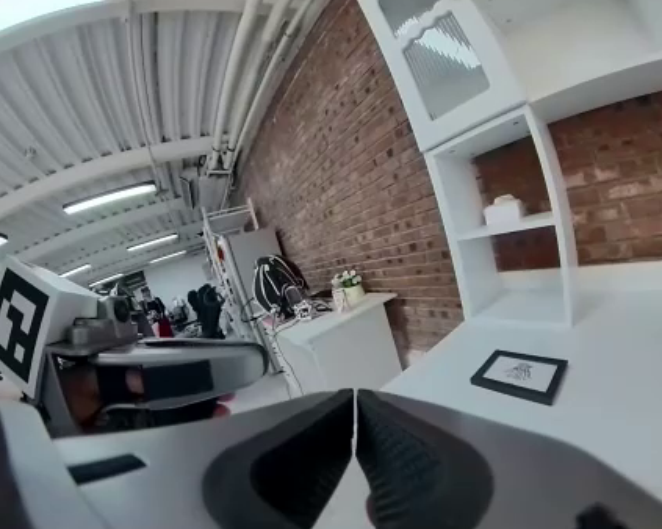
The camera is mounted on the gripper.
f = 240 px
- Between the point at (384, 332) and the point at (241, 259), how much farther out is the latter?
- The gap is 1.07 m.
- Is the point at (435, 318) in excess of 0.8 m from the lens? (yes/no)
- Yes
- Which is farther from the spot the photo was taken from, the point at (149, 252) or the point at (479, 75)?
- My answer is the point at (149, 252).
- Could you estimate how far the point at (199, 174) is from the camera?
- The point at (199, 174) sits about 3.22 m away.
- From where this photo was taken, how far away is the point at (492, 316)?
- Approximately 0.56 m.
